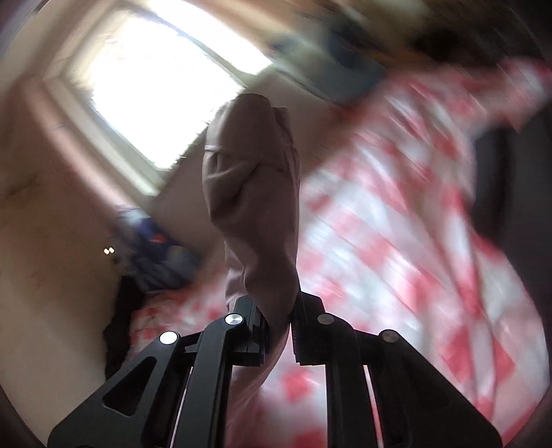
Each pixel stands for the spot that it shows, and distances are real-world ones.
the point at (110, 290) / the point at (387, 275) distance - 1.543 m
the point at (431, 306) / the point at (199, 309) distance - 0.615 m
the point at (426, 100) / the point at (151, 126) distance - 1.116 m
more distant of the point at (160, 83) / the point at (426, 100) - the point at (160, 83)
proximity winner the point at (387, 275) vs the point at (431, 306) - the point at (431, 306)
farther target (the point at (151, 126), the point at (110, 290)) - the point at (110, 290)
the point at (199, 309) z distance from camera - 0.593 m
